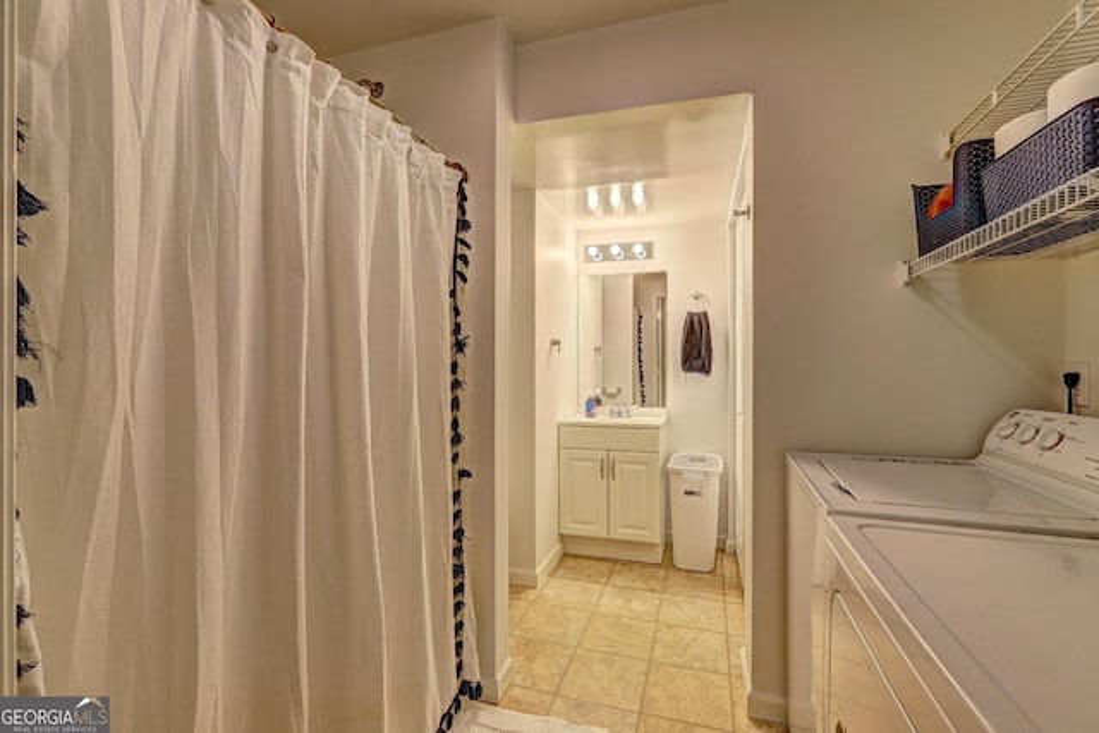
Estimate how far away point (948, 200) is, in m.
1.162
